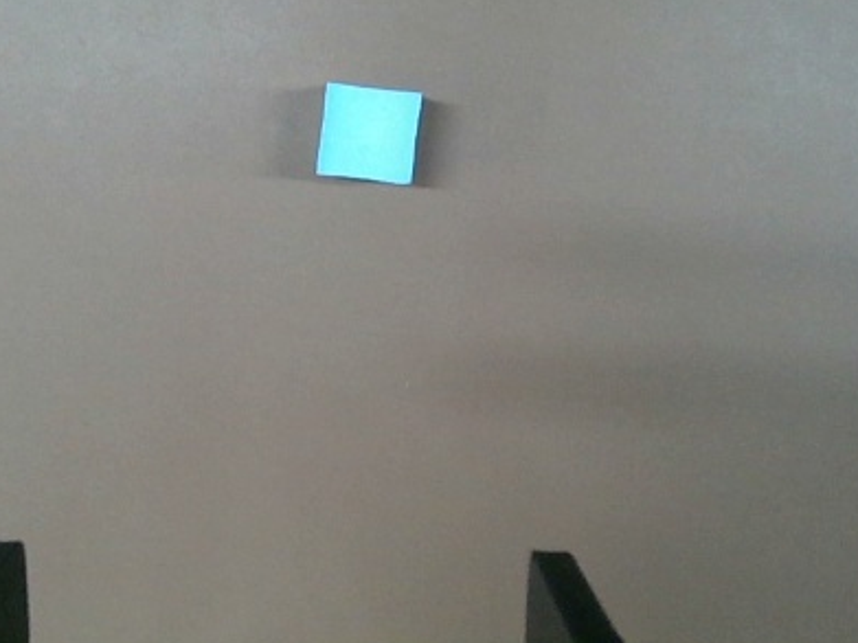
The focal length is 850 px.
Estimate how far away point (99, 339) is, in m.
0.630
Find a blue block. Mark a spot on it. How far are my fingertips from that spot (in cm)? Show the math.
Where the fingertips would meet: pixel (278, 598), depth ≈ 16.4 cm
Blue block: pixel (371, 123), depth ≈ 53.7 cm
Ahead = object depth − fingertip depth = 53.7 − 16.4 = 37.3 cm
Right of the fingertips ≈ 3.6 cm
Down from the fingertips ≈ -15.9 cm
Total distance = √(ahead² + right² + down²) = √(37.3² + 3.6² + (-15.9)²) = 40.7 cm
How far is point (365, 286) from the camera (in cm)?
61.2
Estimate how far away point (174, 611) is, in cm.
66.2
